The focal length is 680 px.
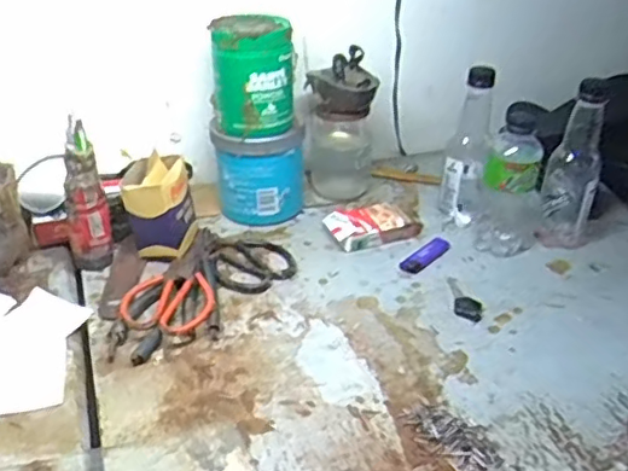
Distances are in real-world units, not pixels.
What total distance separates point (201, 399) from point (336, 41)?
501 mm

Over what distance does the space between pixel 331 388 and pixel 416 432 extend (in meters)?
0.090

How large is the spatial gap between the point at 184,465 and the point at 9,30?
1.859 ft

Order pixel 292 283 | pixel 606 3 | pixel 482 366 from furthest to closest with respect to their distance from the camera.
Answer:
1. pixel 606 3
2. pixel 292 283
3. pixel 482 366

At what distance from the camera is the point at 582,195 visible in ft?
2.714

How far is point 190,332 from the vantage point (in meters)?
0.704

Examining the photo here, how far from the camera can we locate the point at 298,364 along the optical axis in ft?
2.222

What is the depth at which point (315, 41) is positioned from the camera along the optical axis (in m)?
0.918

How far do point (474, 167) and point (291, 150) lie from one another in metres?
0.228

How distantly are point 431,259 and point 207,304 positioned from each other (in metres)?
0.276

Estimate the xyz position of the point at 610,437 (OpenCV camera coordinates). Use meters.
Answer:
(0.253, 0.174, 0.605)

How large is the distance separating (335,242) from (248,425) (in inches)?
11.75

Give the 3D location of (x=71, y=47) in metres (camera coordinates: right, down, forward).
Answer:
(-0.300, -0.233, 0.826)

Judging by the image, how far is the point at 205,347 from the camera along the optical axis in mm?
694

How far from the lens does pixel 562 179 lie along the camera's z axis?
2.740 ft

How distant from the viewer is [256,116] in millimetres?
807

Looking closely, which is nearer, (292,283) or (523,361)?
(523,361)

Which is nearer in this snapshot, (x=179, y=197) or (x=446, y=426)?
(x=446, y=426)

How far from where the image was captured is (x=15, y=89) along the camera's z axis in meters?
0.839

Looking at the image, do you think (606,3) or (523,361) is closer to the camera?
(523,361)

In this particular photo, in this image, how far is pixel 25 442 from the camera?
23.24 inches

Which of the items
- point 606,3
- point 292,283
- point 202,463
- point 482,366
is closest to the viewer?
point 202,463

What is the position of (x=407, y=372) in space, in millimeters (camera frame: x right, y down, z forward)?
(90, 134, 669)
